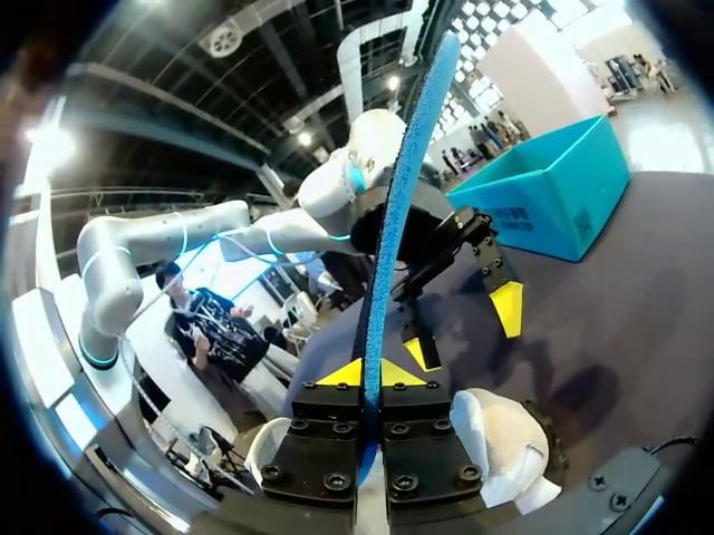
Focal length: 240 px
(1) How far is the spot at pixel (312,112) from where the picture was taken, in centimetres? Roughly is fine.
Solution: 498
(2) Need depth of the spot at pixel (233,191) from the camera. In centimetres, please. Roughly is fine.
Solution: 557
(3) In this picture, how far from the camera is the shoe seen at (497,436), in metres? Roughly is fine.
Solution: 0.08
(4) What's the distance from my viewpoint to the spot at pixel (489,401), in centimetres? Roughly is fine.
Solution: 10
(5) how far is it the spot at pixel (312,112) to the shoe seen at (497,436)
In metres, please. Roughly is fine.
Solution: 6.76
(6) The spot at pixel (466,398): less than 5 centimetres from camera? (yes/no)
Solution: No
